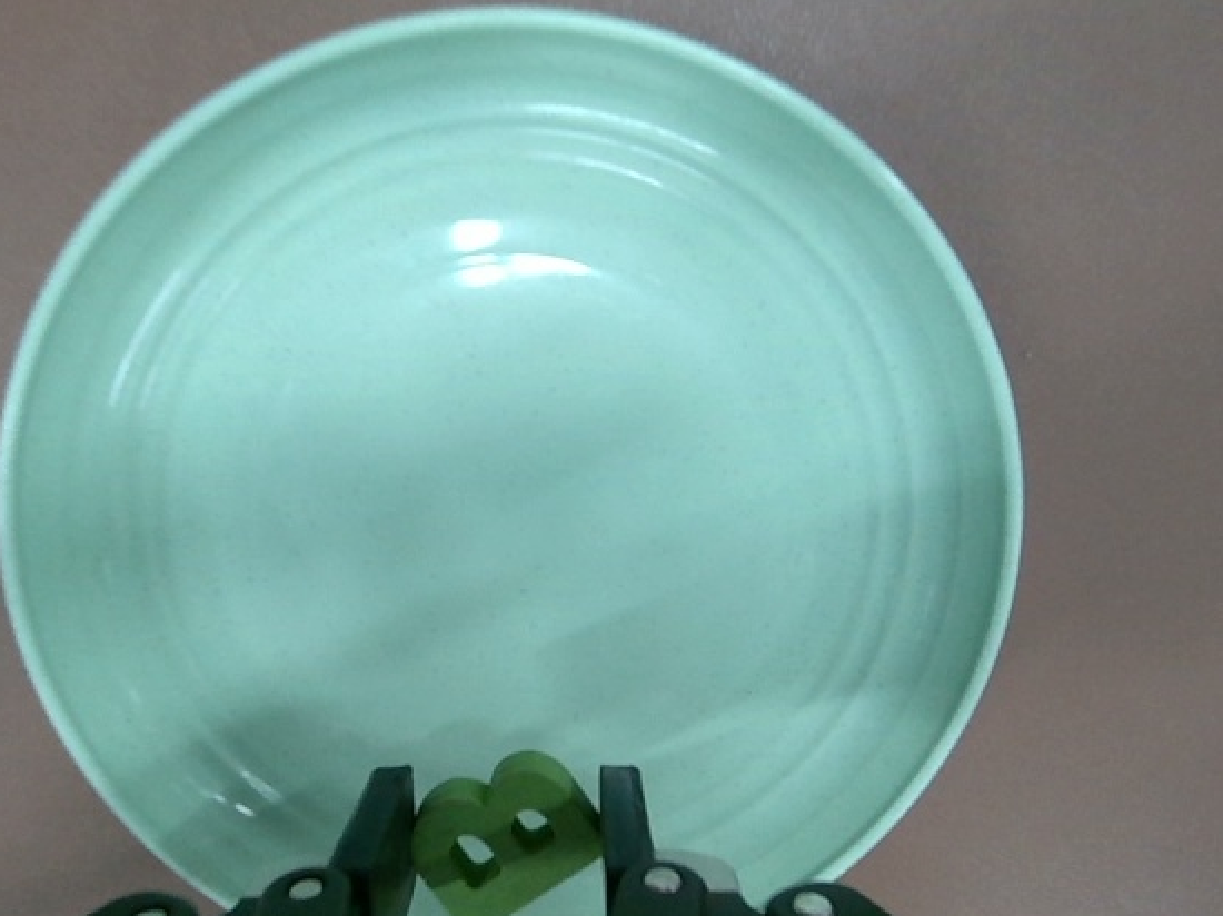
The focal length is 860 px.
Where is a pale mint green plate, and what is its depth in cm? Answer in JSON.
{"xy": [503, 385], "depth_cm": 17.9}
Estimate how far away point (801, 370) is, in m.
0.18
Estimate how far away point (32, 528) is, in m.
0.17
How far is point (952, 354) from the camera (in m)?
0.16
